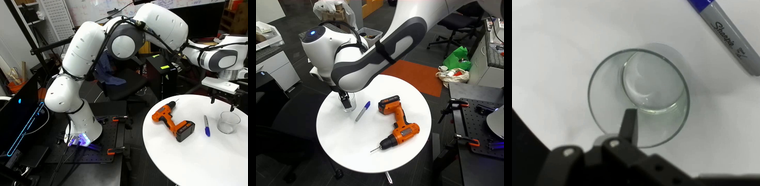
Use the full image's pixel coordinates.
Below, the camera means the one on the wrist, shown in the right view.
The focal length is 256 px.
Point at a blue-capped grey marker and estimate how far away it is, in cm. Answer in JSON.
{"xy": [718, 21], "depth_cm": 24.5}
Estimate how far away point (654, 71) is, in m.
0.281
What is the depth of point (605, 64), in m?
0.286
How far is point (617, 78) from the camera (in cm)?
28.8
